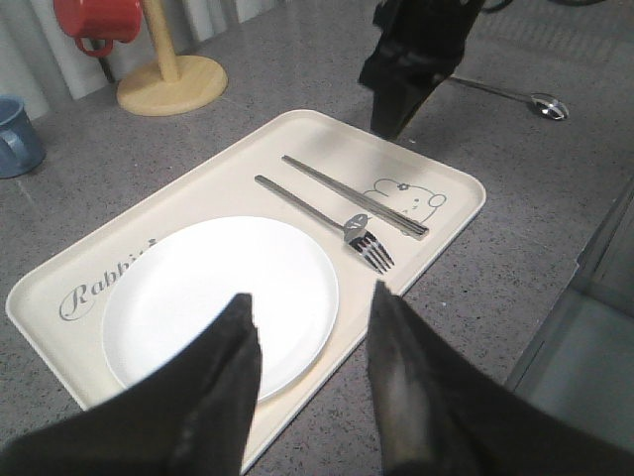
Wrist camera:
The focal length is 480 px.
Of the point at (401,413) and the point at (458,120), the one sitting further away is the point at (458,120).
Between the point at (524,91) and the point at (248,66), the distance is 38.1cm.
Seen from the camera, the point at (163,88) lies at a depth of 65.8cm.
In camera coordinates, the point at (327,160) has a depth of 53.4cm.
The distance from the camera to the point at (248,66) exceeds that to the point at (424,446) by 63.7cm.
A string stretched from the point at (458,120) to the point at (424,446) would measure 54.0cm.
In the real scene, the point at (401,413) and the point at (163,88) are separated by 64.4cm, point to point.
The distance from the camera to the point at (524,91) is 61.2cm.
